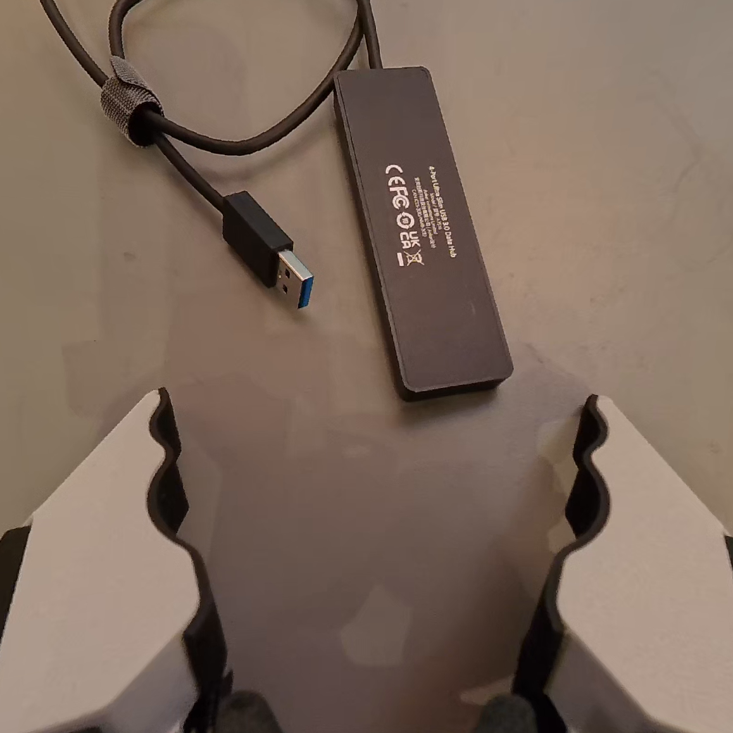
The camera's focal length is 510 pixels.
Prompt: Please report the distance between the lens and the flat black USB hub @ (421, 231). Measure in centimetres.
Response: About 16 centimetres

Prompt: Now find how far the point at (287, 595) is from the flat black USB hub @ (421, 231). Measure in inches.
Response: About 4 inches

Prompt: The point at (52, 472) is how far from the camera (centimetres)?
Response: About 15 centimetres

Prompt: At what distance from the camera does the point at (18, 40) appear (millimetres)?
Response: About 206 millimetres

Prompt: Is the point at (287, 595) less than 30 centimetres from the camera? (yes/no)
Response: Yes

